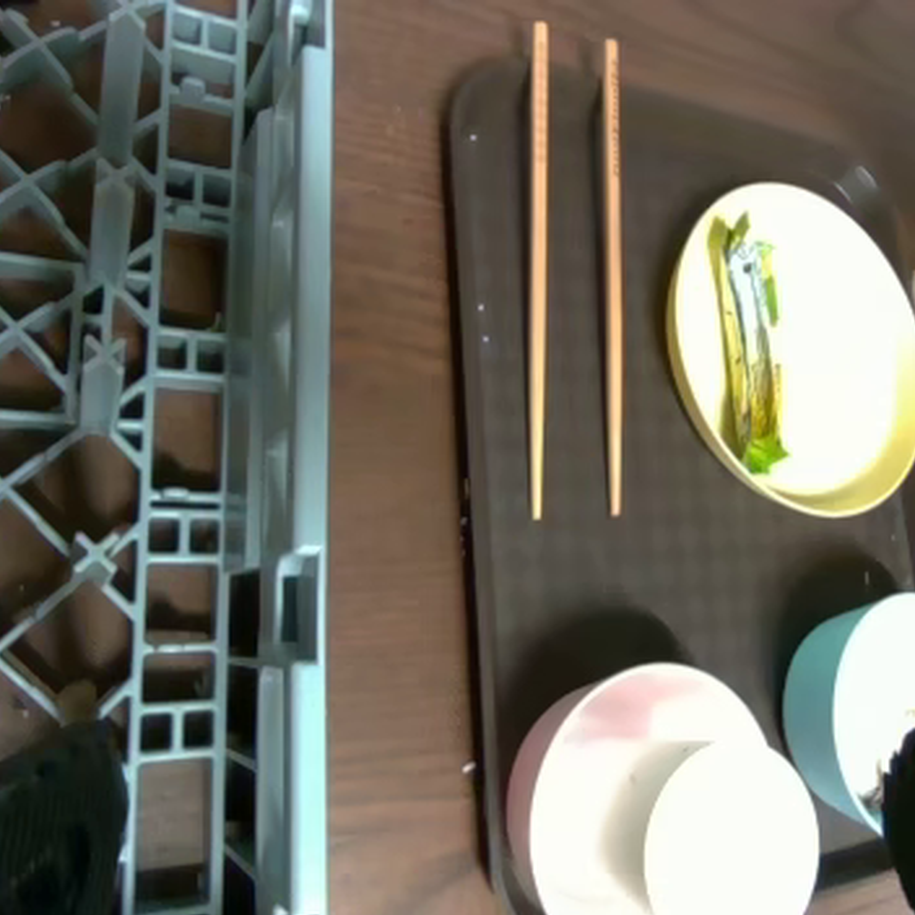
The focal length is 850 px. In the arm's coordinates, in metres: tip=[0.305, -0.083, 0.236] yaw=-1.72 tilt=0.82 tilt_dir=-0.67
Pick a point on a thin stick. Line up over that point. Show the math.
Thin stick: at (539, 193)
Spot straight below the gripper: (190, 695)
Offset right in the image ≈ 0.135 m
Offset up in the image ≈ 0.229 m
Image right, in the arm's axes = (cos(yaw), sin(yaw)) = (cos(-1.72), sin(-1.72)) = (-0.149, -0.989)
Image up, in the arm's axes = (-sin(yaw), cos(yaw)) = (0.989, -0.149)
Move = offset right × image right + offset up × image up = 0.135 × (-0.149, -0.989) + 0.229 × (0.989, -0.149) = (0.206, -0.168) m
New position = tip + move = (0.305, -0.083) + (0.206, -0.168) = (0.511, -0.251) m
Length of the move = √(0.206² + (-0.168)²) = 0.266 m
Lined up before moving (within 0.02 m)? 0.266 ≥ 0.02, so no
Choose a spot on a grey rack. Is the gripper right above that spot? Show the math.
Grey rack: at (237, 63)
Spot straight below the gripper: (190, 695)
Offset right in the image ≈ -0.006 m (measured parallel to the ground, though from here the point appears right of the landing spot)
Offset up in the image ≈ 0.244 m
Image right, in the arm's axes = (cos(yaw), sin(yaw)) = (cos(-1.72), sin(-1.72)) = (-0.149, -0.989)
Image up, in the arm's axes = (-sin(yaw), cos(yaw)) = (0.989, -0.149)
Move = offset right × image right + offset up × image up = -0.006 × (-0.149, -0.989) + 0.244 × (0.989, -0.149) = (0.242, -0.030) m
New position = tip + move = (0.305, -0.083) + (0.242, -0.030) = (0.547, -0.113) m
Length of the move = √(0.242² + (-0.030)²) = 0.244 m
Lined up (within 0.02 m)? 0.244 ≥ 0.02, so no
